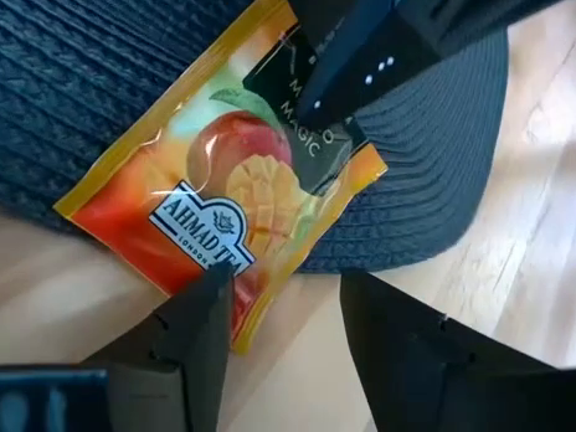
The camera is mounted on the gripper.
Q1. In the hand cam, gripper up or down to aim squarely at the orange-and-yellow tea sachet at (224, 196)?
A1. Up.

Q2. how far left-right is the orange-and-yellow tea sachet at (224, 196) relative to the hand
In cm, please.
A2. 1.7 centimetres to the left.

